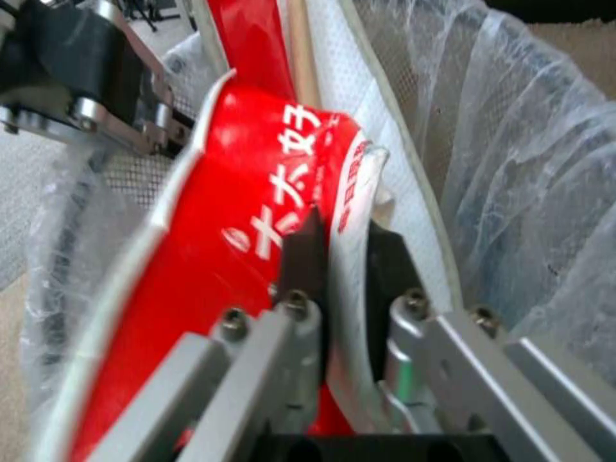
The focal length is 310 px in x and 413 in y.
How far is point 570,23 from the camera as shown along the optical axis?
664mm

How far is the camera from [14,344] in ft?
1.802

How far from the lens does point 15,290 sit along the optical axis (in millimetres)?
624
